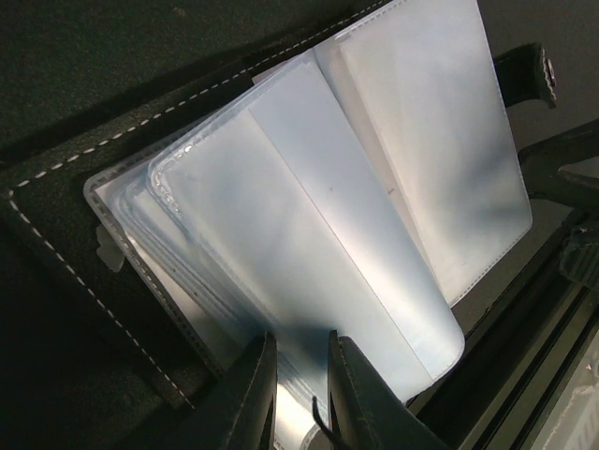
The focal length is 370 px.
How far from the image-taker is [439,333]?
10.8cm

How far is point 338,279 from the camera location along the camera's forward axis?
0.296 feet

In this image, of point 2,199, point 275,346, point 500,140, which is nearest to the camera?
point 2,199

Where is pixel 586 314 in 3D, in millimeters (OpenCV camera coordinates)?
(189, 57, 240)

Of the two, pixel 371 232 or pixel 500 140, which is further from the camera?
pixel 500 140

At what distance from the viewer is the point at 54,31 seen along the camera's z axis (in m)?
0.07

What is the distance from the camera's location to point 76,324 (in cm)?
7.5

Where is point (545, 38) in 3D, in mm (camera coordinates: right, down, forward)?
(124, -96, 185)

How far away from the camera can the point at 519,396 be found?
0.19 metres

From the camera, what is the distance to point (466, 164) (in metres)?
0.12

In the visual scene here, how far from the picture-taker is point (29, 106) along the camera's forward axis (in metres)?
0.07

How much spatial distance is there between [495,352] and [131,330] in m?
0.19

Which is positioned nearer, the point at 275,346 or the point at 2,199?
the point at 2,199

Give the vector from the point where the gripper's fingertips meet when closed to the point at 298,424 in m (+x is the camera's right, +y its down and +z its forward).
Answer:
(-0.001, 0.019, 0.002)

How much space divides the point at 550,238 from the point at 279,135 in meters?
0.22

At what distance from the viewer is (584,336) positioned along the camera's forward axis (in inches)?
9.55

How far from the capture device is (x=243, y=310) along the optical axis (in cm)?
8.3

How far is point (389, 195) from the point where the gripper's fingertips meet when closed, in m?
0.05

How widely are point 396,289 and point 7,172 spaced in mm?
90

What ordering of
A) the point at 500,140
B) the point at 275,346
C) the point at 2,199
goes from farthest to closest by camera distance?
1. the point at 500,140
2. the point at 275,346
3. the point at 2,199

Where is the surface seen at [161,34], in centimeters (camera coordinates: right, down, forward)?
(-3.1, -4.3, 8.0)

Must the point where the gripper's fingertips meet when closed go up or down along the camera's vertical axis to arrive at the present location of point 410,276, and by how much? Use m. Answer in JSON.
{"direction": "up", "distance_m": 0.020}

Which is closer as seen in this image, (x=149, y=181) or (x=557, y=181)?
(x=149, y=181)

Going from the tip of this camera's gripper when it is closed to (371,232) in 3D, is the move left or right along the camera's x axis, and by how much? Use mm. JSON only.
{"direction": "right", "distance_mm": 17}

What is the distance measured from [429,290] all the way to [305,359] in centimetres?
4.1

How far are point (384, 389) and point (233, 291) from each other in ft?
0.12

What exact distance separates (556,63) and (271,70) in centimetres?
18.2
